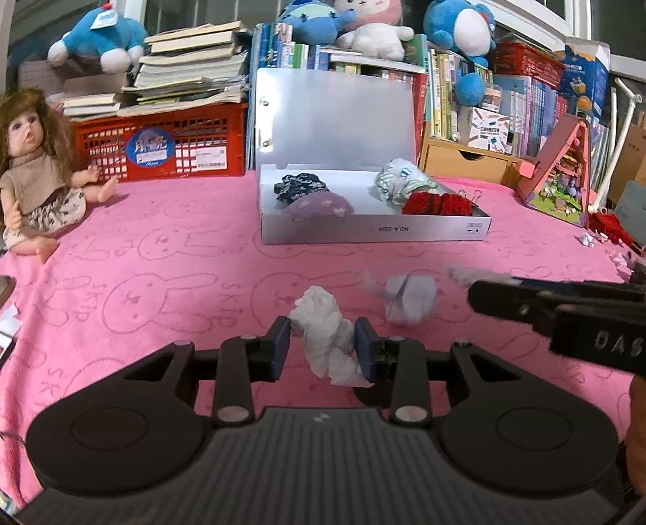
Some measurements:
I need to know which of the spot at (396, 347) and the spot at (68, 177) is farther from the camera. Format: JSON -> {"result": "spot at (68, 177)"}
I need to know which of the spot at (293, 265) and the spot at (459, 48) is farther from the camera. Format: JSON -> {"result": "spot at (459, 48)"}
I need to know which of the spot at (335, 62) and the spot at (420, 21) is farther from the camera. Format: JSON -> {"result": "spot at (420, 21)"}
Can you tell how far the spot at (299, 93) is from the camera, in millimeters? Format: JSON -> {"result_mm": 491}
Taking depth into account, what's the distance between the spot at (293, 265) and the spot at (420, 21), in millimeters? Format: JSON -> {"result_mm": 801}
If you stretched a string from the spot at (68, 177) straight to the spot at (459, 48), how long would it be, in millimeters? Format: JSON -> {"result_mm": 833}
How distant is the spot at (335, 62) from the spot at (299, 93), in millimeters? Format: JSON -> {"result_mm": 111}
